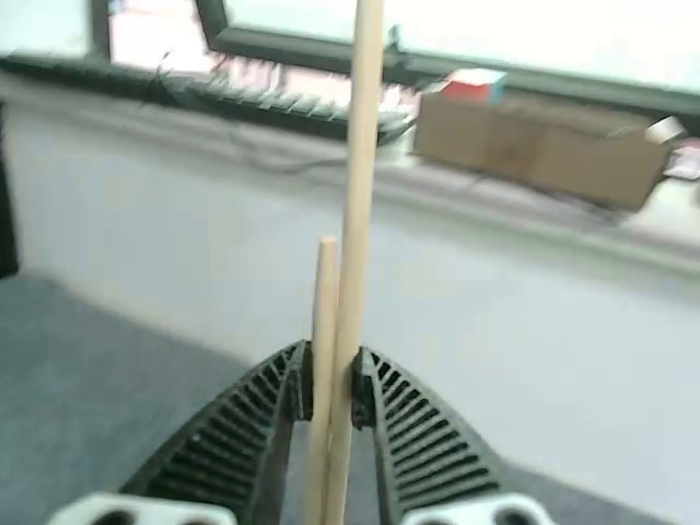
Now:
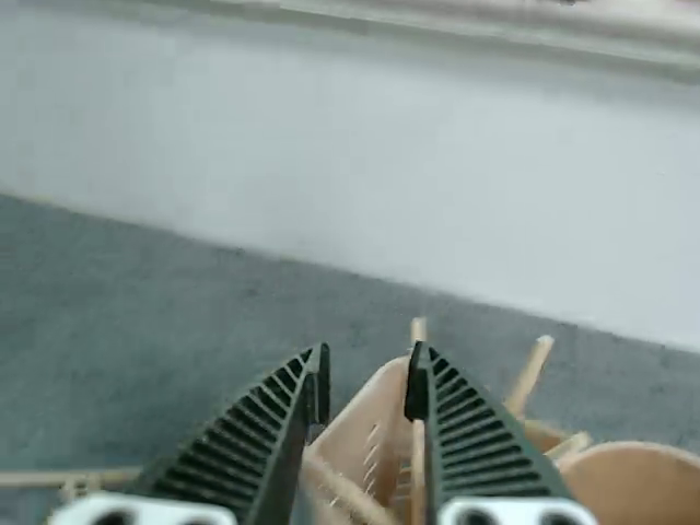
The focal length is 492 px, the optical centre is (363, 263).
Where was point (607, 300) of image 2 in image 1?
[659, 474]
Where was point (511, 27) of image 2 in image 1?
[570, 227]
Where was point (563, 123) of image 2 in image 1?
[616, 304]
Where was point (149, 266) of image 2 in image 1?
[225, 383]
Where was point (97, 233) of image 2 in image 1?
[184, 346]
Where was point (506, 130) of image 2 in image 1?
[563, 304]
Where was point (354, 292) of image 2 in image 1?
hidden
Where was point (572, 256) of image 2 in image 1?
[625, 426]
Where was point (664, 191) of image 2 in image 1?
out of view
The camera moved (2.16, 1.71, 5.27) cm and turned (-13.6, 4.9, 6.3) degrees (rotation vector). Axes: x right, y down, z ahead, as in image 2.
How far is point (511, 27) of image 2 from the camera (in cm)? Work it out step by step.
In image 1: (570, 227)
Lens distortion: small
Corrected for the turn = (570, 227) rotated by (13.6, -4.9, -6.3) degrees = (520, 87)
Parallax in y = 87 - 27 = 60 px
Pixels from centre = 87 - 263 = -176 px
Depth = (focal length * move down - pixels from centre * move ahead) / parallax = (492 * 1.71 - (-176) * 5.27) / 60 = (841.32 - (-927.52)) / 60 = 1768.84 / 60 = 29.5 cm
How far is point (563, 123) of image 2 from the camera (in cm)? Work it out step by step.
In image 1: (616, 304)
Lens distortion: small
Corrected for the turn = (616, 304) rotated by (13.6, -4.9, -6.3) degrees = (565, 162)
Parallax in y = 162 - 123 = 39 px
Pixels from centre = 162 - 263 = -101 px
Depth = (focal length * move down - pixels from centre * move ahead) / parallax = (492 * 1.71 - (-101) * 5.27) / 39 = (841.32 - (-532.27)) / 39 = 1373.59 / 39 = 35.2 cm
